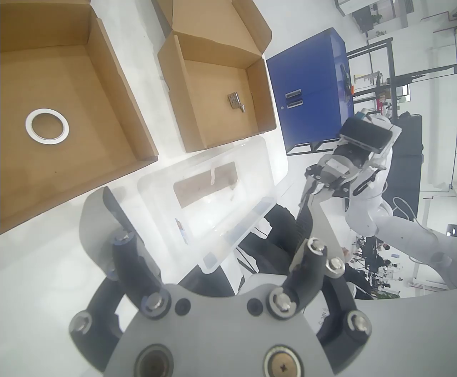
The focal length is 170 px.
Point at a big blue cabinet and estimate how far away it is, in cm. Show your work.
Position in the image: (306, 89)
Opposite edges: (303, 40), (324, 141)
Span in the image = √((324 − 303)² + (141 − 40)²) = 103 px
Real span ≈ 64.7 cm
Depth = focal length × real span ÷ span in the image = 170 × 64.7 ÷ 103 = 106.8 cm
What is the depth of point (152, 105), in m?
0.340
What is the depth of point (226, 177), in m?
0.489
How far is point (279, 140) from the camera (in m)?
0.705
